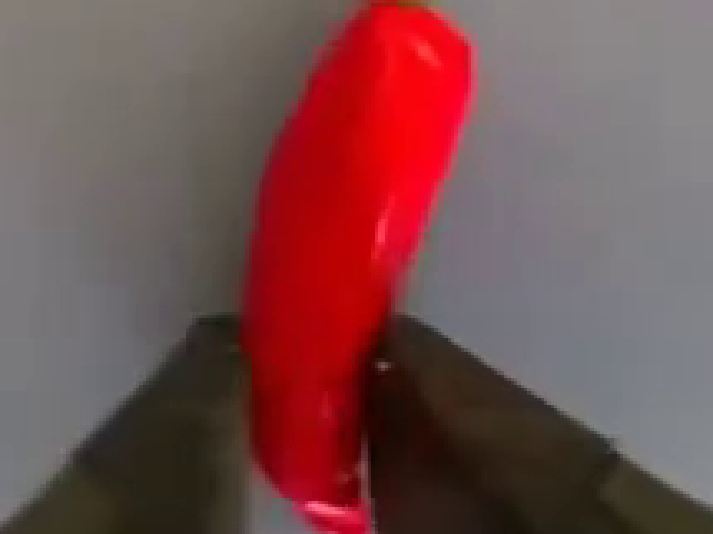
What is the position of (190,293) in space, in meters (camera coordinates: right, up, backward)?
(-0.015, -0.002, -0.094)

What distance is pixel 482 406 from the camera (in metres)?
0.086

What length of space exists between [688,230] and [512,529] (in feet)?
0.126

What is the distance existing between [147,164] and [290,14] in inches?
0.70

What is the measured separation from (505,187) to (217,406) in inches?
1.24

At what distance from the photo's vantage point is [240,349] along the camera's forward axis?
0.094 m

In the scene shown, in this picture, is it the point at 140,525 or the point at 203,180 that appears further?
the point at 203,180

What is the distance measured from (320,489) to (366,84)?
35 mm

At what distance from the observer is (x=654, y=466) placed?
101 mm

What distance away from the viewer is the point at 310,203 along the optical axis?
0.090 metres

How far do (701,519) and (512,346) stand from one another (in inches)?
1.12

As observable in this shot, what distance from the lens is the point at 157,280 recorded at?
0.307ft

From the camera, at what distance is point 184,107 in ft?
0.298

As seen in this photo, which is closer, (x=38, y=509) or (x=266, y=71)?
(x=38, y=509)

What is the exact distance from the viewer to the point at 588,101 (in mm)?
94

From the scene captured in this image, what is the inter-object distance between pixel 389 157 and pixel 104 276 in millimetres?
27

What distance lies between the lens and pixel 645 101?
0.310ft

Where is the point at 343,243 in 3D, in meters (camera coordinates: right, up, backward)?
(-0.001, 0.002, -0.090)

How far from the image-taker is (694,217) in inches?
3.80

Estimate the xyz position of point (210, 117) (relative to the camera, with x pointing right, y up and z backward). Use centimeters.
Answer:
(-1.3, 1.3, -9.2)
